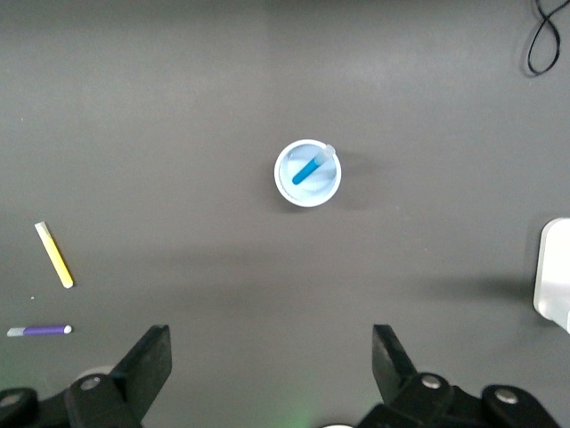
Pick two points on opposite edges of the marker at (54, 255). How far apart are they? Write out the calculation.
True span ≈ 13.1 cm
Endpoints: (39, 223), (70, 287)
Apparent span = √((70 − 39)² + (287 − 223)²) = 71 px
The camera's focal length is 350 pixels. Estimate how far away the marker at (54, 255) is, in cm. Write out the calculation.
Depth = focal length × true span ÷ apparent span = 350 × 13.1 ÷ 71 = 64.6 cm
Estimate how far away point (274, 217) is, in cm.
58.8
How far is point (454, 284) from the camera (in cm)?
58.0
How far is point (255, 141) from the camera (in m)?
0.565
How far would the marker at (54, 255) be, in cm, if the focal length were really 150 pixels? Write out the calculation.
Depth = focal length × true span ÷ apparent span = 150 × 13.1 ÷ 71 = 27.7 cm
